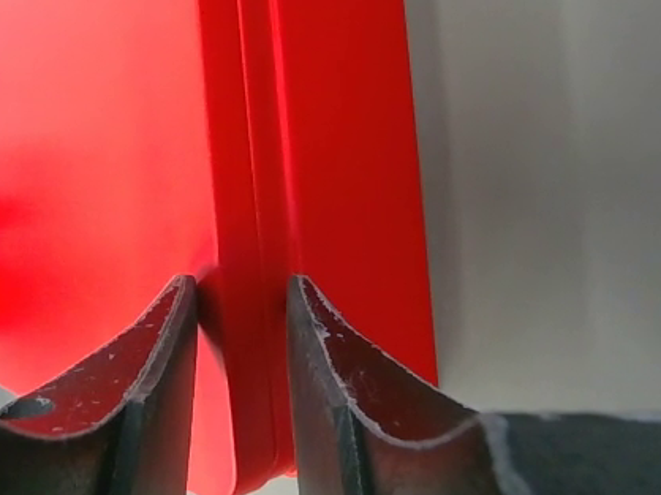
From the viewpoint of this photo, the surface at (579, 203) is 0.158 m away.
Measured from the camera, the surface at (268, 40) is 0.143 m away.
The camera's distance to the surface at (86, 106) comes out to 0.186 m.
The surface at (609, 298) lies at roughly 0.156 m from the camera.
